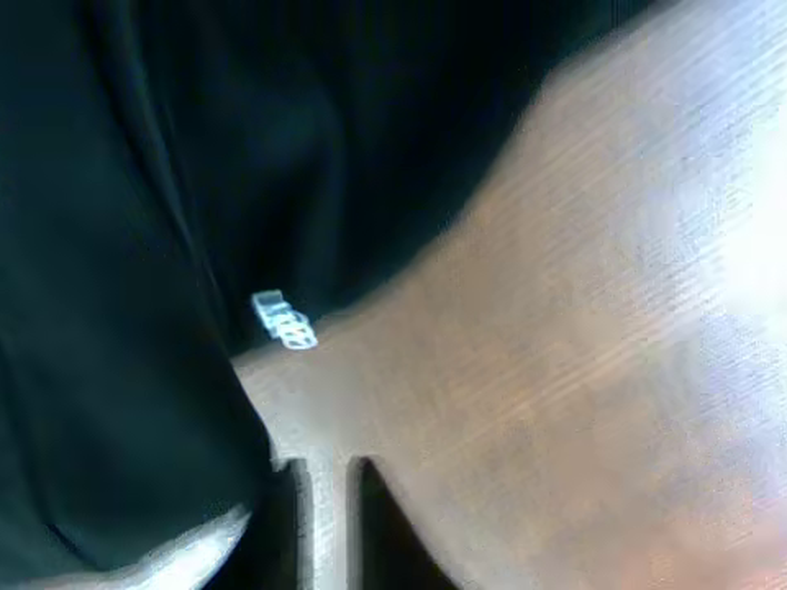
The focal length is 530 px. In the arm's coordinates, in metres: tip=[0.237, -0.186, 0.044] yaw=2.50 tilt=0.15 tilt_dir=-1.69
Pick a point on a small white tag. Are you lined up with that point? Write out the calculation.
Small white tag: at (287, 325)
Where the gripper would land: (347, 356)
Offset right in the image ≈ -0.015 m
Offset up in the image ≈ 0.012 m
Image right, in the arm's axes = (cos(yaw), sin(yaw)) = (cos(2.50), sin(2.50)) = (-0.801, 0.598)
Image up, in the arm's axes = (-sin(yaw), cos(yaw)) = (-0.598, -0.801)
Move = offset right × image right + offset up × image up = -0.015 × (-0.801, 0.598) + 0.012 × (-0.598, -0.801) = (0.005, -0.019) m
New position = tip + move = (0.237, -0.186) + (0.005, -0.019) = (0.242, -0.205) m
Distance to move = √(0.005² + (-0.019)²) = 0.01965 m
Lined up (within 0.02 m)? 0.01965 < 0.02, so yes
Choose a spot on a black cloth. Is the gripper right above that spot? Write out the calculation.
Black cloth: at (100, 164)
Where the gripper would land: (347, 356)
Offset right in the image ≈ -0.060 m
Offset up in the image ≈ 0.052 m
Image right, in the arm's axes = (cos(yaw), sin(yaw)) = (cos(2.50), sin(2.50)) = (-0.801, 0.598)
Image up, in the arm's axes = (-sin(yaw), cos(yaw)) = (-0.598, -0.801)
Move = offset right × image right + offset up × image up = -0.060 × (-0.801, 0.598) + 0.052 × (-0.598, -0.801) = (0.017, -0.078) m
New position = tip + move = (0.237, -0.186) + (0.017, -0.078) = (0.254, -0.264) m
Distance to move = √(0.017² + (-0.078)²) = 0.080 m
Lined up (within 0.02 m)? 0.080 ≥ 0.02, so no
